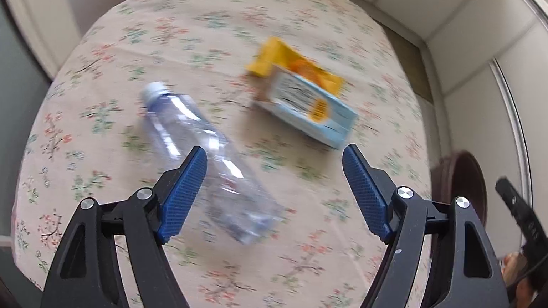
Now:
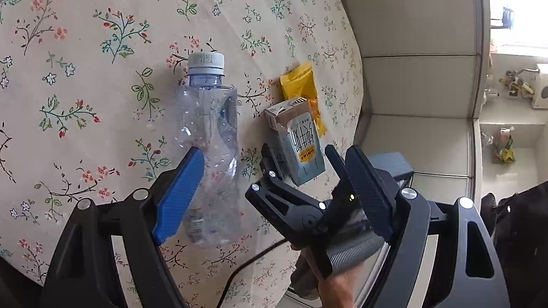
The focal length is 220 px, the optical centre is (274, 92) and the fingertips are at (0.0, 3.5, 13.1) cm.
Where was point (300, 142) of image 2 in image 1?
[299, 105]
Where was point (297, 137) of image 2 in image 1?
[292, 102]
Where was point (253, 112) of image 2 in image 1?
[240, 109]
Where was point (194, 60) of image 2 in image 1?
[142, 98]
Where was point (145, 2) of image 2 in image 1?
[107, 89]
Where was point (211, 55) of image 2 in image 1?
[149, 86]
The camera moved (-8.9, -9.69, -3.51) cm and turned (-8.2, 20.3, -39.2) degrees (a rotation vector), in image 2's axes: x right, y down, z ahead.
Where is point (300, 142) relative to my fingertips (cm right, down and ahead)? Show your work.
Same point in image 1: (299, 105)
Lens distortion: small
With the camera's turn undone = (299, 105) rotated by (8.2, -20.3, 39.2) degrees = (222, 62)
Shift in y = 62 - 142 = -80 px
Pixels from centre = 62 - 92 = -30 px
Depth = (focal length * move down - pixels from centre * move ahead) / shift = (220 * (-9.69) - (-30) * (-3.51)) / (-80) = (-2131.8 - 105.3) / (-80) = -2237.1 / (-80) = 28.0 cm
Right of the camera = (x - centre x) * depth / focal length = (300 - 274) * 28.0 / 220 = 3.3 cm
Down from the camera = (y - centre y) * depth / focal length = (142 - 92) * 28.0 / 220 = 6.4 cm
Offset = (right, down, depth) - fingertips = (3.3, 6.4, 28.0) - (0.0, 3.5, 13.1) = (3.3, 2.9, 14.9) cm
Is that point where the fingertips would close? no
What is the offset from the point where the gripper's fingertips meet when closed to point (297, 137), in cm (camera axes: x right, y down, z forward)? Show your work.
Same point in image 1: (292, 102)
Lens distortion: small
With the camera's turn undone = (292, 102) rotated by (8.2, -20.3, 39.2) degrees = (218, 55)
Shift in y = 55 - 137 = -82 px
Pixels from centre = 55 - 92 = -37 px
Depth = (focal length * move down - pixels from centre * move ahead) / shift = (220 * (-9.69) - (-37) * (-3.51)) / (-82) = (-2131.8 - 129.87) / (-82) = -2261.67 / (-82) = 27.6 cm
Right of the camera = (x - centre x) * depth / focal length = (297 - 274) * 27.6 / 220 = 2.9 cm
Down from the camera = (y - centre y) * depth / focal length = (137 - 92) * 27.6 / 220 = 5.6 cm
Offset = (right, down, depth) - fingertips = (2.9, 5.6, 27.6) - (0.0, 3.5, 13.1) = (2.9, 2.1, 14.5) cm
Is that point where the fingertips would close? no
